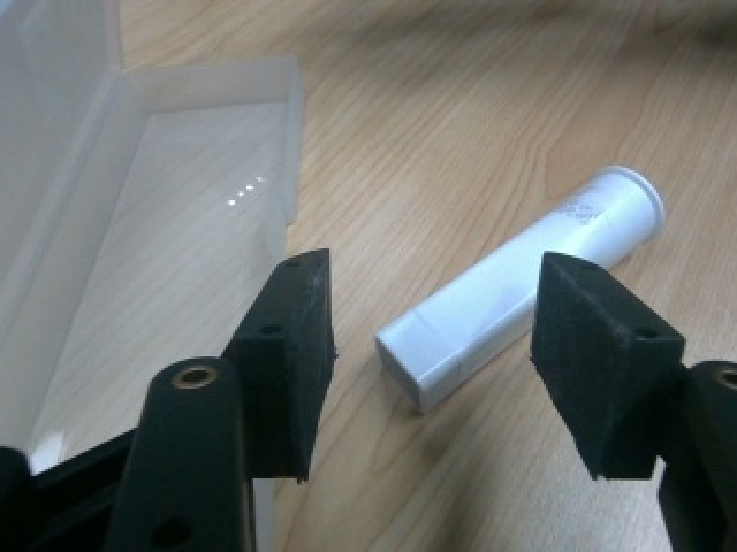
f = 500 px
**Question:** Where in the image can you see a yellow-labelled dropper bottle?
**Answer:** I don't see any yellow-labelled dropper bottle in this image.

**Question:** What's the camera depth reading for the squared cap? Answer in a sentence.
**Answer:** Seen from the camera, the squared cap lies at a depth of 0.131 metres.

